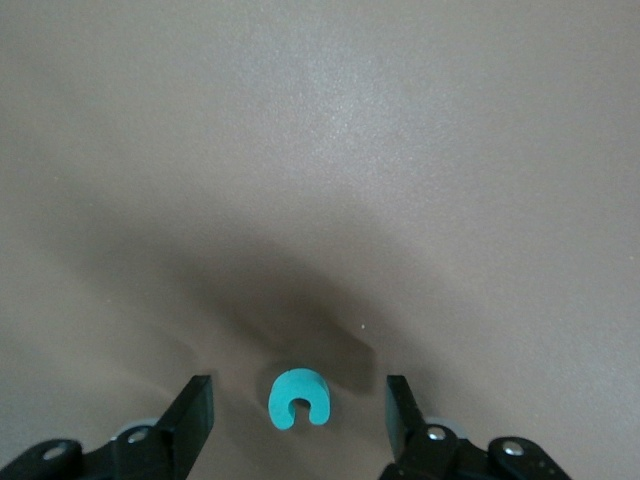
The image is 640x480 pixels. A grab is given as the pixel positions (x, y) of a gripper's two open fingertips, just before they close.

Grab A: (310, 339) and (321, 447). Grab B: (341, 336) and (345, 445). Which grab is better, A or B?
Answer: A

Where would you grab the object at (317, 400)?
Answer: [[242, 392], [355, 400]]

